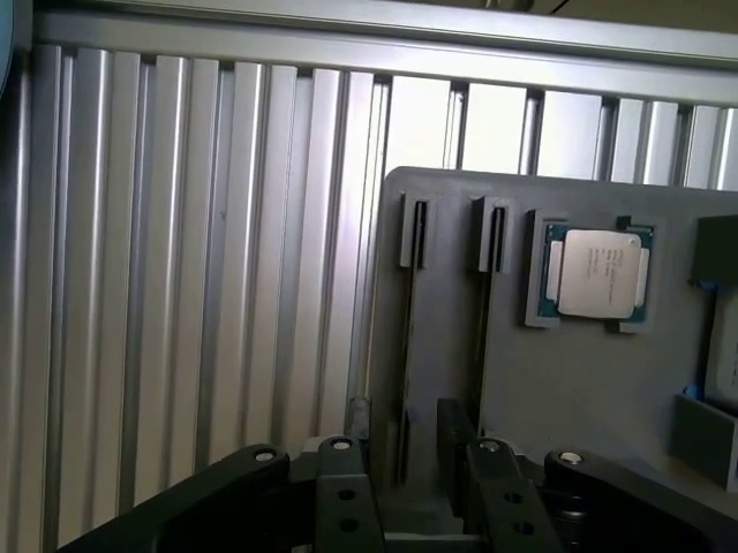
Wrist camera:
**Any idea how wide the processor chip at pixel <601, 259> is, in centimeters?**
3.8 cm

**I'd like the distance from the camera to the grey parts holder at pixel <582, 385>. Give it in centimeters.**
About 23.5 cm from the camera.

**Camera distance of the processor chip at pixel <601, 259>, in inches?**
8.6 in or so.

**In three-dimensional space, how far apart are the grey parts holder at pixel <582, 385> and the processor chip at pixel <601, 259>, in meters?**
~0.067 m

